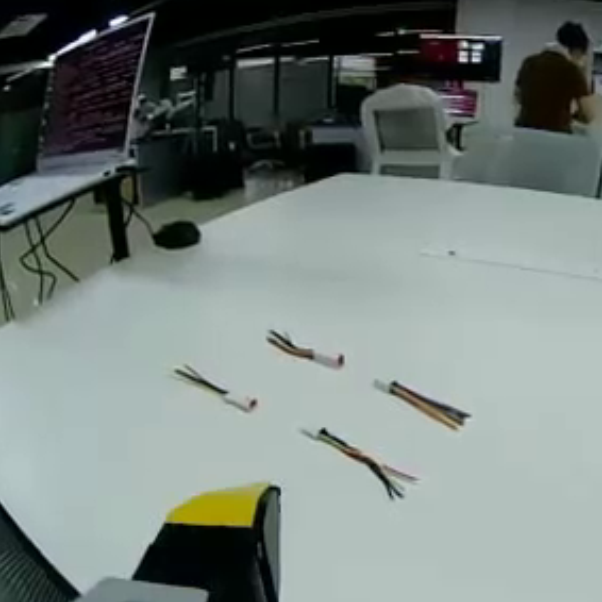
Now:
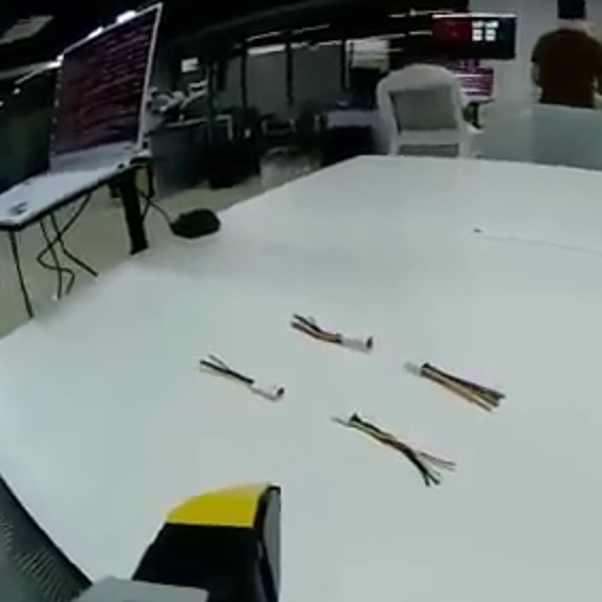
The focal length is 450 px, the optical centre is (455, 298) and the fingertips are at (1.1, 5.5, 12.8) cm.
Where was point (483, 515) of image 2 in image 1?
[447, 529]
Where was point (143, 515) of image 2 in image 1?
[122, 527]
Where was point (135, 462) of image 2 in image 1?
[111, 467]
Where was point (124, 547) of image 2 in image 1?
[102, 557]
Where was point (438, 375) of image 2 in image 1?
[405, 393]
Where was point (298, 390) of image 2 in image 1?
[270, 402]
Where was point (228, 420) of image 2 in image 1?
[201, 429]
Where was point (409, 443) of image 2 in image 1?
[375, 458]
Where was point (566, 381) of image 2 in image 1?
[534, 402]
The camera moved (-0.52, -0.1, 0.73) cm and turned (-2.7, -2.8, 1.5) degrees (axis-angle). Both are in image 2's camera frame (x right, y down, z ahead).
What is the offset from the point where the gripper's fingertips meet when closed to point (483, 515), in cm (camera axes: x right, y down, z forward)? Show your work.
Same point in image 1: (447, 529)
Lens distortion: too large to triangulate
Estimated depth ≈ 22.7 cm
Right of the camera ≈ 1.6 cm
Down from the camera ≈ 12.0 cm
Offset = (right, down, depth) - fingertips = (1.6, 12.0, 22.7) - (1.1, 5.5, 12.8) = (0.5, 6.5, 9.9) cm
Between the fingers? no
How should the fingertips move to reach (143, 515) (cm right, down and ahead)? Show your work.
Same point in image 1: (122, 527)
Lens distortion: too large to triangulate
Estimated depth ≈ 20.1 cm
Right of the camera ≈ -19.0 cm
Down from the camera ≈ 13.2 cm
Offset = (right, down, depth) - fingertips = (-19.0, 13.2, 20.1) - (1.1, 5.5, 12.8) = (-20.1, 7.7, 7.3) cm
Between the fingers? no
